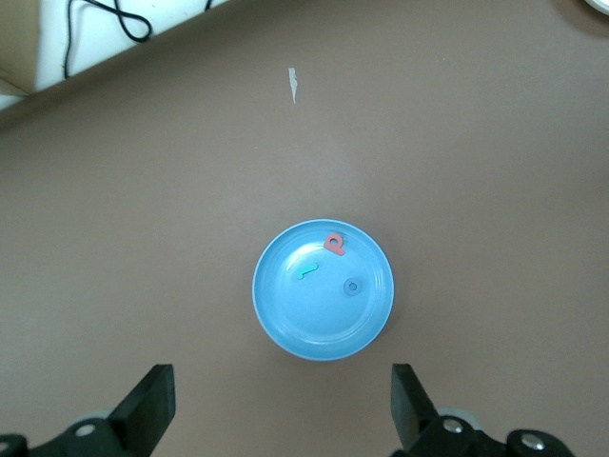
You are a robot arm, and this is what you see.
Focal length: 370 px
[INFO] range point (206, 377) to the blue plate at (309, 321): 7 inches.
[INFO] the blue plate at (309, 321) depth estimate: 21 inches.
[INFO] straight-line distance point (538, 176) to point (140, 347): 25 inches.
